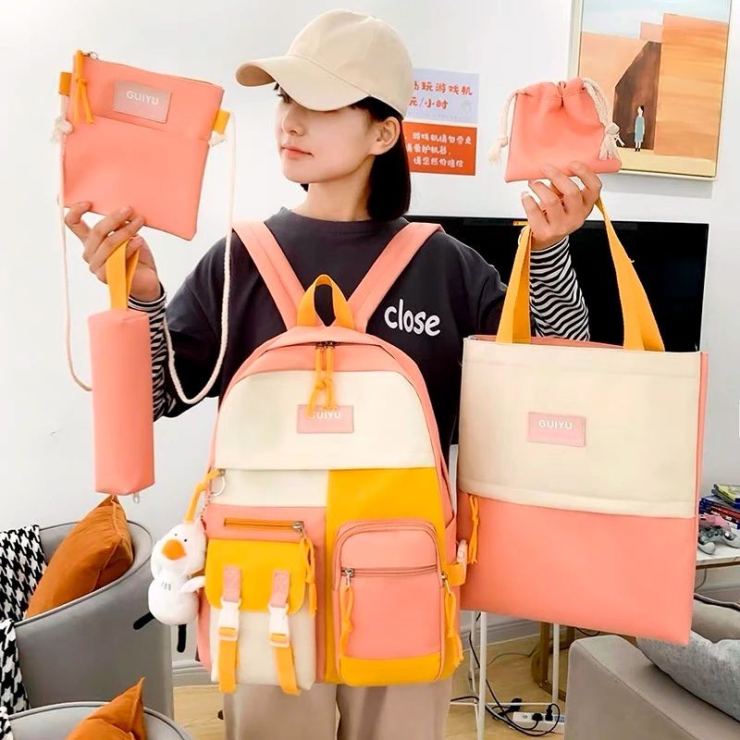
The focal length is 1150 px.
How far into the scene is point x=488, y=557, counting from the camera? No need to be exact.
137 centimetres
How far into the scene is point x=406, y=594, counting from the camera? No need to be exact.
126 centimetres
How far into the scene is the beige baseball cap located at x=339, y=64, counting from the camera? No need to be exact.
133 centimetres
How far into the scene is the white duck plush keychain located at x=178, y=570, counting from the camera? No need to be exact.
126 centimetres
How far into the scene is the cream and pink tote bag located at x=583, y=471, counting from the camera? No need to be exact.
131 centimetres
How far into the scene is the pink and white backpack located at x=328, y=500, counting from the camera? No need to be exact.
127 centimetres
